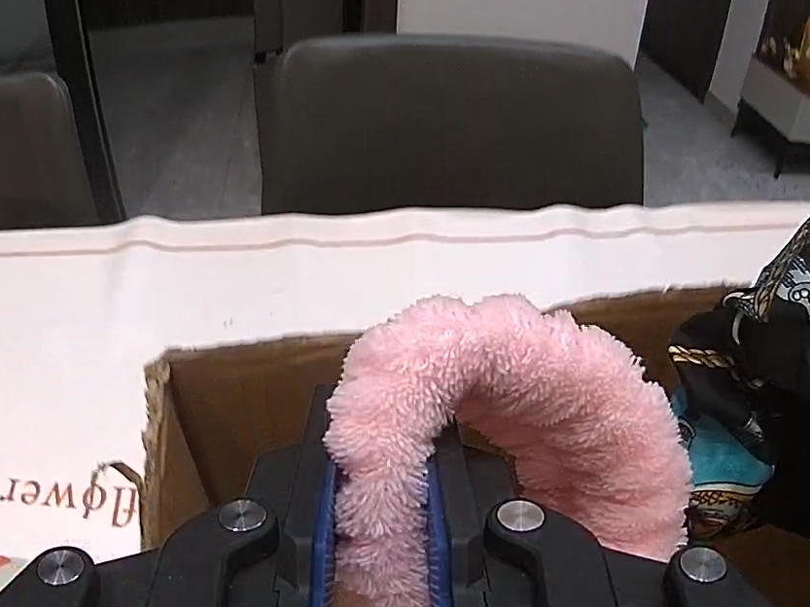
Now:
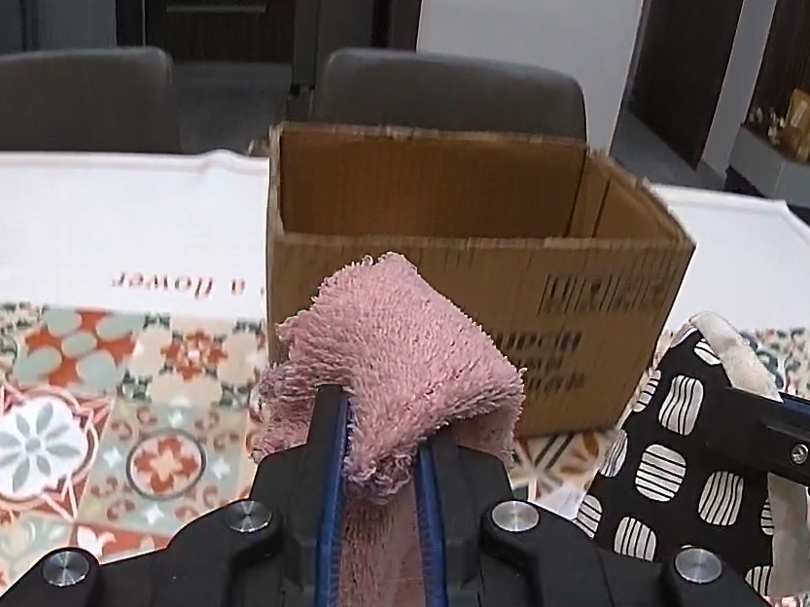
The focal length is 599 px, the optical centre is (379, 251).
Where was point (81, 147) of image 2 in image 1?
out of view
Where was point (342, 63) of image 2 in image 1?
[304, 59]
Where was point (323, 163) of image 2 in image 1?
[266, 402]
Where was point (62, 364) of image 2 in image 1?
out of view
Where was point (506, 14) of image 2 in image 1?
out of view
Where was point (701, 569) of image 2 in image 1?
on the gripper
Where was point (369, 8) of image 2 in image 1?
out of view
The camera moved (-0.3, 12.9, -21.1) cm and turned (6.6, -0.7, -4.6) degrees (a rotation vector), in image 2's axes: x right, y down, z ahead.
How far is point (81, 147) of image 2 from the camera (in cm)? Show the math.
Same point in image 1: out of view, so can't triangulate
Depth ≈ 70.2 cm
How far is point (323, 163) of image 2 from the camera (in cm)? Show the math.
Same point in image 1: (266, 402)
Lens distortion: small
Corrected for the turn = (266, 402) rotated by (-6.6, 0.7, 4.6) degrees = (255, 468)
Disparity in y = 468 - 163 = 305 px
Pixels from centre = 468 - 251 = 217 px
Depth = (focal length * move down - pixels from centre * move ahead) / disparity = (599 * 12.9 - 217 * (-21.1)) / 305 = (7727.1 - (-4578.7)) / 305 = 12305.8 / 305 = 40.3 cm
